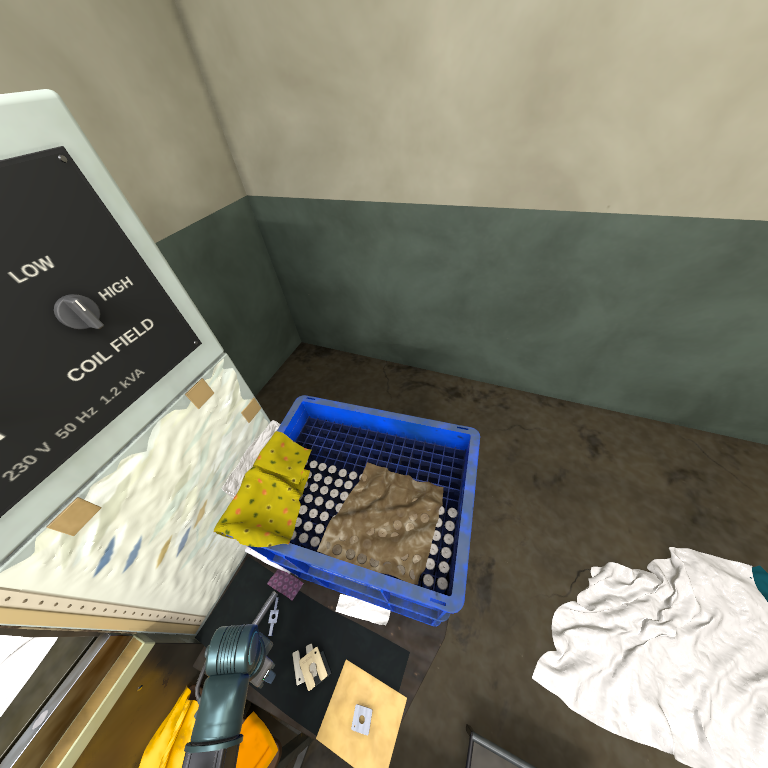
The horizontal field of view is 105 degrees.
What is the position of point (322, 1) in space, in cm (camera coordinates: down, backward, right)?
(-128.1, -99.1, -20.6)

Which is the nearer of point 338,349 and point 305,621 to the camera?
point 305,621

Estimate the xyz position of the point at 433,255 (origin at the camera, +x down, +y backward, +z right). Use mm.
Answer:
(-642, -1478, 247)

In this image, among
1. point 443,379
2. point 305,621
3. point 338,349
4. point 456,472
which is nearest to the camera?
point 456,472

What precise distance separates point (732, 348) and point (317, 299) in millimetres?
2127

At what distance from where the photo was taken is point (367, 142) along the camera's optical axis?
123.4 cm

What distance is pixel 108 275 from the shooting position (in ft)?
1.340

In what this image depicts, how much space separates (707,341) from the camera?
1299 mm

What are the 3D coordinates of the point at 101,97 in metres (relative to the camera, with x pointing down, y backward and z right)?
(-0.979, -1.010, -0.965)

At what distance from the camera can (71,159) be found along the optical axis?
13.80 inches

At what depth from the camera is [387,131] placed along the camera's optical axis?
118.2 cm

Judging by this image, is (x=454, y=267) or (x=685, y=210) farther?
(x=454, y=267)

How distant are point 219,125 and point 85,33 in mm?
500

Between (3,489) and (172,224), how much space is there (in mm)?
1349

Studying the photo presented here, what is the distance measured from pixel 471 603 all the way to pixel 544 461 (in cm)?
78.9

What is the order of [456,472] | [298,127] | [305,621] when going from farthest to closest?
[298,127] > [305,621] > [456,472]

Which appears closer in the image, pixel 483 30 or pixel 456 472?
pixel 456 472

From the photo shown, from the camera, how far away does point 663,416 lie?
165.4cm

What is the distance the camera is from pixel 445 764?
942mm

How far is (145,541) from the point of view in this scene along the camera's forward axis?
55.2 cm

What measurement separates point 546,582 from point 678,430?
46.59 inches

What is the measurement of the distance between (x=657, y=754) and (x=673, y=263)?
1661mm

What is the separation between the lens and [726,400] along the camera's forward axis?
1.457m
